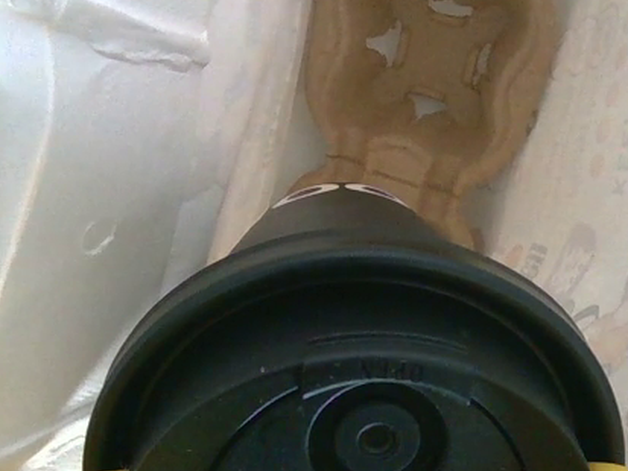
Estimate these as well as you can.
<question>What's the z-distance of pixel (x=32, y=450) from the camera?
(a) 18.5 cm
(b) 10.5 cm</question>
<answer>b</answer>
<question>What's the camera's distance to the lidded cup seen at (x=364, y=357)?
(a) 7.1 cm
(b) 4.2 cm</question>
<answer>a</answer>
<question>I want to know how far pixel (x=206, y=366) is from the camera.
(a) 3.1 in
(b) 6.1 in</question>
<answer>a</answer>
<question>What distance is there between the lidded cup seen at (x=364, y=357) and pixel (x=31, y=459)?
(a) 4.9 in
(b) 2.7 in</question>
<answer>b</answer>
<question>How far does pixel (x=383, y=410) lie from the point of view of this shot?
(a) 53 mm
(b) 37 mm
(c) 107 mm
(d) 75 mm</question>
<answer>d</answer>
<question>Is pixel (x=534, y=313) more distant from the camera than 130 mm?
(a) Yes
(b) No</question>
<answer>b</answer>
